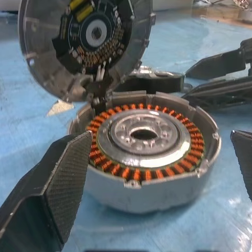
point (192, 55) vs the housing seen at (145, 158) nearer: housing seen at (145, 158)
estimated depth of point (1, 52) (cm): 34.3
point (168, 38) distance to camera (cm): 43.7
point (161, 143) distance from viewpoint (cm): 12.4
range offset point (194, 167) behind point (63, 164) (cm): 4.2
